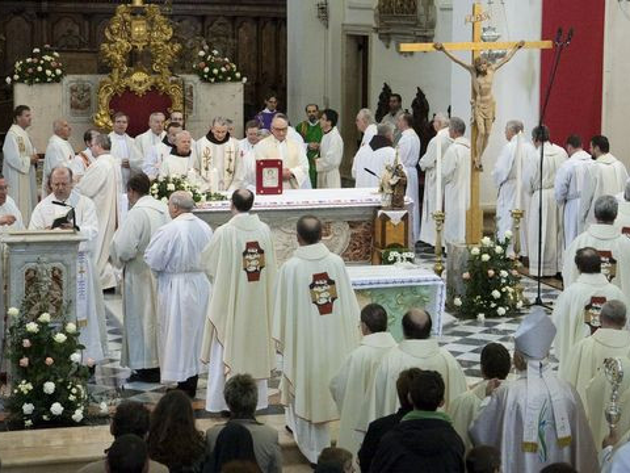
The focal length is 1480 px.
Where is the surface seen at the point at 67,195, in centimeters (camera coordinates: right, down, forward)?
(-179, -30, 1080)

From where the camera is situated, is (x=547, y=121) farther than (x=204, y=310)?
Yes

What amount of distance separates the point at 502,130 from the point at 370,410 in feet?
30.3

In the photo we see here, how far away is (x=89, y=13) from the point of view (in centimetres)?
2446

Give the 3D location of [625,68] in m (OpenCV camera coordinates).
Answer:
(3.40, -1.83, 16.20)

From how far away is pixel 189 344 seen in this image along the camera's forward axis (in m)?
10.5

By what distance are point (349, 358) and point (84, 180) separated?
6.46m

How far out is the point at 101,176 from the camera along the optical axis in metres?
14.0

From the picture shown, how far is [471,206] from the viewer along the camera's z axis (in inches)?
526

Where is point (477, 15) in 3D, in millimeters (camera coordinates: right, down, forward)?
(1386, -1891, 12666)

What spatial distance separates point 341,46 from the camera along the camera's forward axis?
2415 cm

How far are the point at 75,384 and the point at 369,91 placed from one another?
14.5 meters

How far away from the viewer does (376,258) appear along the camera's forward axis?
43.2ft

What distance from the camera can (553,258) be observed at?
1530 centimetres

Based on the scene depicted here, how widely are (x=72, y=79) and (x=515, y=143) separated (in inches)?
229

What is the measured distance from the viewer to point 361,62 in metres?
24.2

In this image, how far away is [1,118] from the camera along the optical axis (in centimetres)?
2323

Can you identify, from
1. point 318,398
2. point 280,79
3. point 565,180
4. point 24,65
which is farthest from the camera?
point 280,79

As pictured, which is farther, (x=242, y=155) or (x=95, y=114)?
(x=95, y=114)

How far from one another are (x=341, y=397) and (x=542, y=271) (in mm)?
7309

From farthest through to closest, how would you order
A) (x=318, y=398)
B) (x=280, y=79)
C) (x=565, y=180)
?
(x=280, y=79)
(x=565, y=180)
(x=318, y=398)

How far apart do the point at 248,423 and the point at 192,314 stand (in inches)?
150

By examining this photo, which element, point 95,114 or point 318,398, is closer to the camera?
point 318,398
